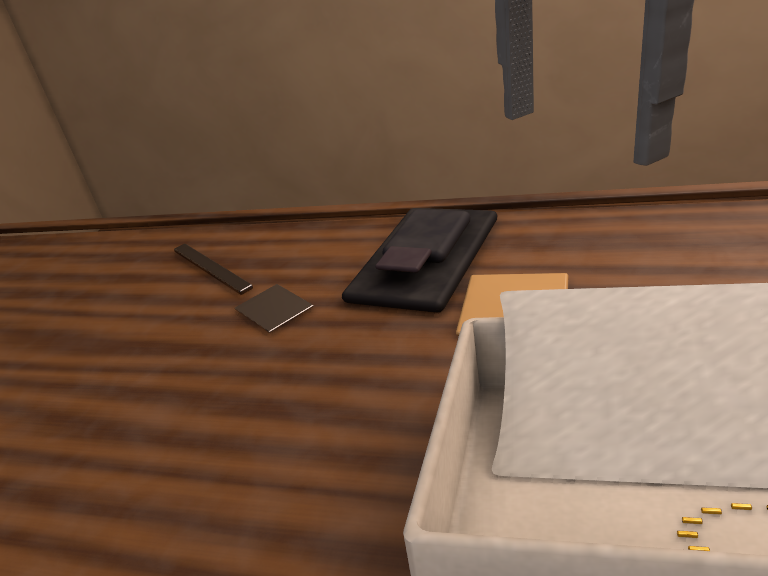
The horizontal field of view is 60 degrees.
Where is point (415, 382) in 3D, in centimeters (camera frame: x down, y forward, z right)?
(9.9, 69.6, 3.3)

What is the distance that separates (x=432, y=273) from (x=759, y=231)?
1.324 feet

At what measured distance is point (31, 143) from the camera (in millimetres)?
2807

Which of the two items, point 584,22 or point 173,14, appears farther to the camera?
point 173,14

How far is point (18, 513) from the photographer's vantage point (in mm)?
642

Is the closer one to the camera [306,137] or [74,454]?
[74,454]

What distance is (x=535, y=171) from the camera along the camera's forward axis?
8.290 ft

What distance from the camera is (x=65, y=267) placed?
1097 millimetres

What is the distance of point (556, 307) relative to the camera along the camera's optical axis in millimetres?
600

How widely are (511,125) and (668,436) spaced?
2085mm

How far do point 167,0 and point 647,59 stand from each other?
2.499 m

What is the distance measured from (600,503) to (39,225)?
3.731ft

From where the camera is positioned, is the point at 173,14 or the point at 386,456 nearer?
the point at 386,456

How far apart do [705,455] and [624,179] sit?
2138 mm

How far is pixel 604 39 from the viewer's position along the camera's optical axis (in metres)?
2.207

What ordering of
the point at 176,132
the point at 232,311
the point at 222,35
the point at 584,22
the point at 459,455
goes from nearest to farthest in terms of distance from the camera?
the point at 459,455 → the point at 232,311 → the point at 584,22 → the point at 222,35 → the point at 176,132

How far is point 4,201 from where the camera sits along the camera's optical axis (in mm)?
2675

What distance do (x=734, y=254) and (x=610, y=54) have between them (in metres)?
1.664

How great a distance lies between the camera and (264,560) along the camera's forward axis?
545 millimetres

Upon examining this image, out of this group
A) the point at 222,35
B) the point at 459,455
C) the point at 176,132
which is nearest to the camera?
the point at 459,455

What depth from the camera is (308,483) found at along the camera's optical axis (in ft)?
1.989

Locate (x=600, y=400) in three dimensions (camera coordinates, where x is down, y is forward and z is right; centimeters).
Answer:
(9.1, 53.6, 17.5)

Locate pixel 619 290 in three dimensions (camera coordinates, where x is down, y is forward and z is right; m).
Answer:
(0.002, 0.596, 0.212)
